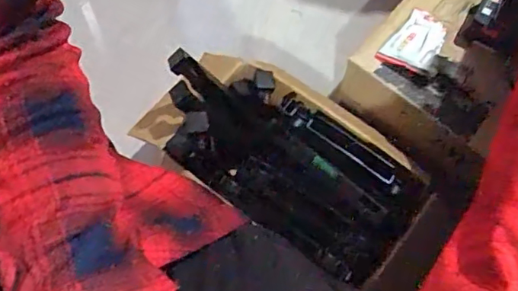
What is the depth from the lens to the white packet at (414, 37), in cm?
77.7
